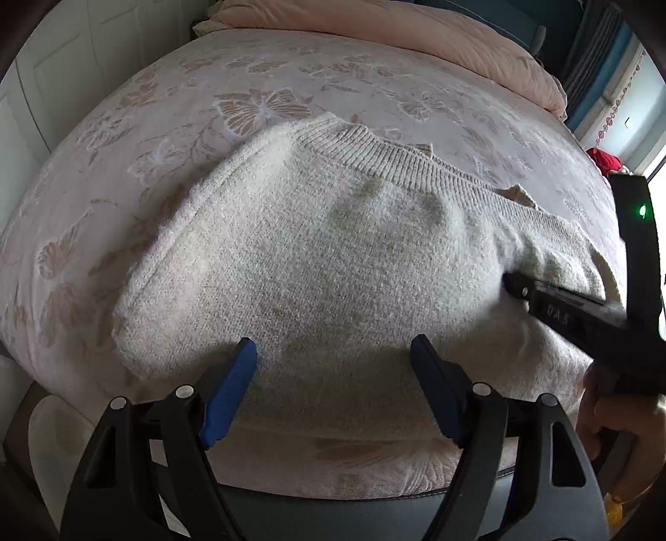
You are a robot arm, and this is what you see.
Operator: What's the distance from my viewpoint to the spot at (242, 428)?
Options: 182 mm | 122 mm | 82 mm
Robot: 122 mm
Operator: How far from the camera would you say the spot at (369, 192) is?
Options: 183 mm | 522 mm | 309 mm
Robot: 183 mm
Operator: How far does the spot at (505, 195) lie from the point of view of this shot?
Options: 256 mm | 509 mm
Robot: 256 mm
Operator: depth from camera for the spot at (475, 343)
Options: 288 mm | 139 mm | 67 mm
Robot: 139 mm
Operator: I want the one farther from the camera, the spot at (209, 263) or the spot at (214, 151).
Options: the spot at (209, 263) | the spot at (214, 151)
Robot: the spot at (214, 151)
